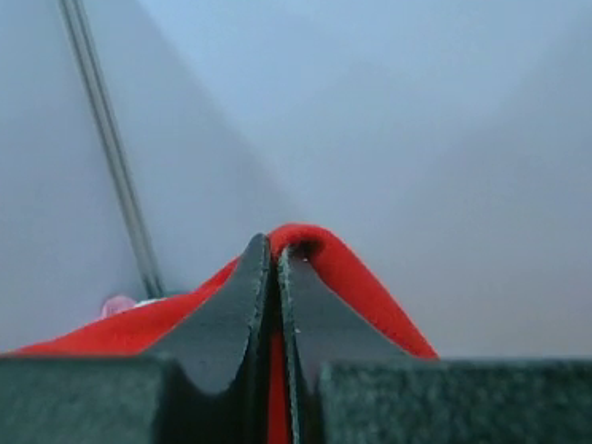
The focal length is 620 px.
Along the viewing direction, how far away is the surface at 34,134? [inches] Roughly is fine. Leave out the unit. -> 41
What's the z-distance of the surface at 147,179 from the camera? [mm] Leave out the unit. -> 1197
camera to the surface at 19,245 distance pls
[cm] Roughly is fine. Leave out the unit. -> 105
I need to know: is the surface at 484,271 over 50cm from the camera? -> Yes
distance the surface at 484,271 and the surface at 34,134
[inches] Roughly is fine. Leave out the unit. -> 31
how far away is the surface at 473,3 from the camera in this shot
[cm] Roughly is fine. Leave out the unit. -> 75
